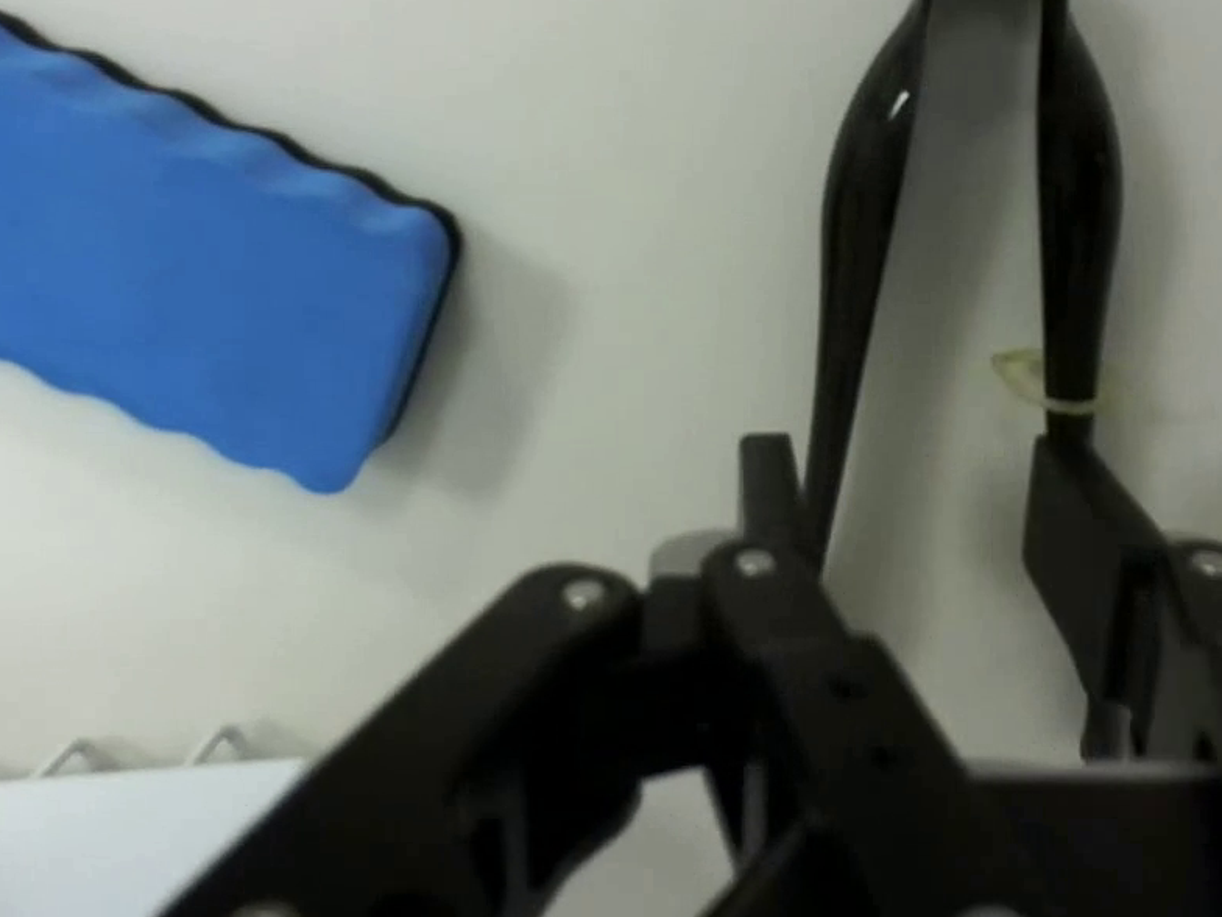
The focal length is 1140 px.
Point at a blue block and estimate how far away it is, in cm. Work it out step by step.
Location: (109, 228)
Opposite edges: (30, 372), (147, 84)
Size in the image = sqrt((147 - 30)^2 + (372 - 84)^2) = 311 px
Actual size: about 5.3 cm
Distance = focal length * actual size / size in the image = 1140 * 5.3 / 311 = 19.4 cm
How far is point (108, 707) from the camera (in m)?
0.253
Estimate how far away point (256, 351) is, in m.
0.193
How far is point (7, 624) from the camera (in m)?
0.247
